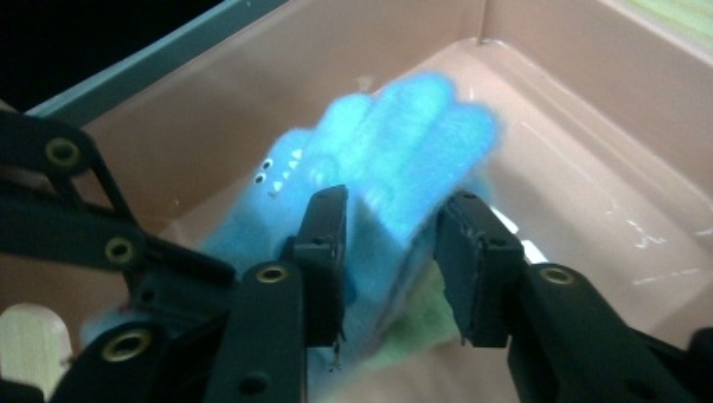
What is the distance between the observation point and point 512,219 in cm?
17.4

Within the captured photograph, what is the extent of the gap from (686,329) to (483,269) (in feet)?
0.44

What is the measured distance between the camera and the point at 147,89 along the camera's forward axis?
14.8 cm

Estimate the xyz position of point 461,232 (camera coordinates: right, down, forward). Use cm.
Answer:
(2.4, 0.7, 8.2)

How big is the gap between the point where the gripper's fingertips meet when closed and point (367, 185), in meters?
0.02

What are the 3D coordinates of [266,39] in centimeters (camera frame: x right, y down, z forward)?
(-3.9, -7.1, 15.9)

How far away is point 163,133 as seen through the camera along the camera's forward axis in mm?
165

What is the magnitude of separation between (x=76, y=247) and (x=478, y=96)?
19.5 cm

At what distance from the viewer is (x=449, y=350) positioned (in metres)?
0.16

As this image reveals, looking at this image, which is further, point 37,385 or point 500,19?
point 500,19

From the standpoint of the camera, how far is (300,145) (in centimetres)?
14.1

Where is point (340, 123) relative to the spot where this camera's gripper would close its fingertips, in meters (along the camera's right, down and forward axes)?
(-0.015, -0.035, 0.023)

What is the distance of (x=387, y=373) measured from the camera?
15.7cm

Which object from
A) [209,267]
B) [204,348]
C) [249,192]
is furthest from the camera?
[249,192]

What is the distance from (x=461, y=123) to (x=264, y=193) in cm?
7.3

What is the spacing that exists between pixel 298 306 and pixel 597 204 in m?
0.17

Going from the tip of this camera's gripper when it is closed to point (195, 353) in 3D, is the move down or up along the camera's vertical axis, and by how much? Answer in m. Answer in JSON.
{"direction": "down", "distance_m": 0.019}

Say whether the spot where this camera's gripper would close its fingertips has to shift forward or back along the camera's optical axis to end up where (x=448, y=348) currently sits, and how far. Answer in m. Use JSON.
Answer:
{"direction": "forward", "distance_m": 0.044}

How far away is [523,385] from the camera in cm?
6.7

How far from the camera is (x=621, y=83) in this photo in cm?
16.8

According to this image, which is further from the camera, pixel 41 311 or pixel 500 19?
pixel 500 19

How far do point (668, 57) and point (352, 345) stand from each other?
0.545 ft

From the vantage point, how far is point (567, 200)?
17.3cm

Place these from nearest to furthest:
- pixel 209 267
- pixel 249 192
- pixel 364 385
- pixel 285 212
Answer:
pixel 209 267 → pixel 285 212 → pixel 249 192 → pixel 364 385

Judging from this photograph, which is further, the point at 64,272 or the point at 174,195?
the point at 174,195

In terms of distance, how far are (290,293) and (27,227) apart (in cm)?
5.7

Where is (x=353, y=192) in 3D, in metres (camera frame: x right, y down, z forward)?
(-0.001, -0.002, 0.097)
